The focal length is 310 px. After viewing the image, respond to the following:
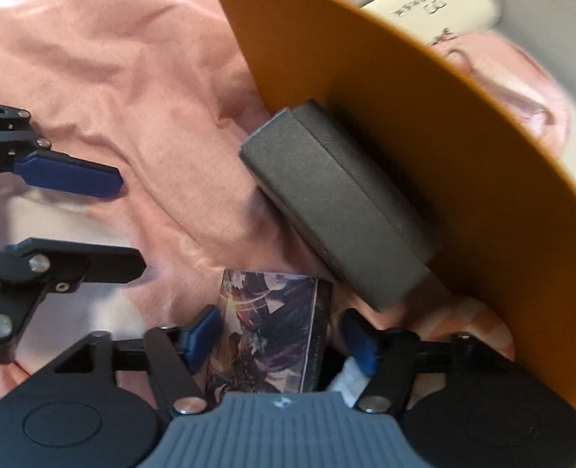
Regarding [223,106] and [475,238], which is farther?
[223,106]

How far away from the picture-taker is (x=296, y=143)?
0.296 feet

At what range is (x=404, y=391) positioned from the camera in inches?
2.41

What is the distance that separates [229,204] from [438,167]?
9.7 centimetres

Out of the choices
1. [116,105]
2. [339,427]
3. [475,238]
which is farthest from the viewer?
[116,105]

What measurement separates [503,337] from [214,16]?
0.649ft

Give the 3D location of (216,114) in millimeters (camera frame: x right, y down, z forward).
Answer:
(-37, -63, 155)

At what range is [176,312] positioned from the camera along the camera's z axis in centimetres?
13.9

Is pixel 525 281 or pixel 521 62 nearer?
pixel 525 281

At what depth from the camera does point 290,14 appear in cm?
6.9

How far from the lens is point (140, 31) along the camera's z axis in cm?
12.5

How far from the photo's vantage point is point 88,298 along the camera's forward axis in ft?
0.43

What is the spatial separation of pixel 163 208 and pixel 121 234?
26 millimetres

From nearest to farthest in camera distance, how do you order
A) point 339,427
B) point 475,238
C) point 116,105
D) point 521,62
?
1. point 339,427
2. point 475,238
3. point 521,62
4. point 116,105

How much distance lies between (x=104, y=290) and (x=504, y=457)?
16.1 cm

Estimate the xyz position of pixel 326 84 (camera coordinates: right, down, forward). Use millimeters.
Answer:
(12, -45, 88)

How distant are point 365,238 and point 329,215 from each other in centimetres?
1.2

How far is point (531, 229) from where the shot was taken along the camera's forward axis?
0.05 m

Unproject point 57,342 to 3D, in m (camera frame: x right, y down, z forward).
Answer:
(-0.118, 0.055, 0.123)

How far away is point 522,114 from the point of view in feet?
0.32

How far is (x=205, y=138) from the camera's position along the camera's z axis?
151 mm

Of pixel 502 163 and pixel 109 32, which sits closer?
pixel 502 163

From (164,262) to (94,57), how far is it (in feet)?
0.39
